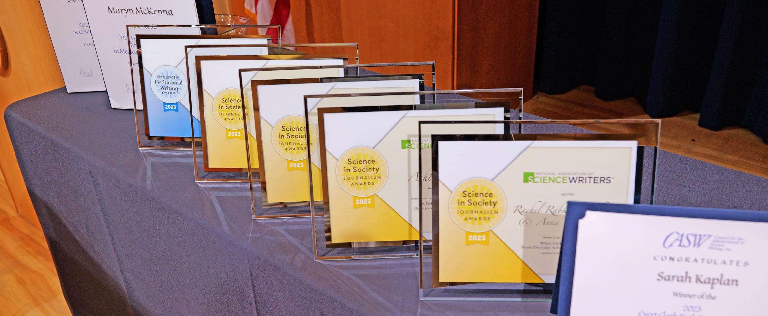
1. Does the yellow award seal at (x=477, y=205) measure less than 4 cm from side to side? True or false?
false
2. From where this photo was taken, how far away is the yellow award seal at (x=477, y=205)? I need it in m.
That's 0.960 m.
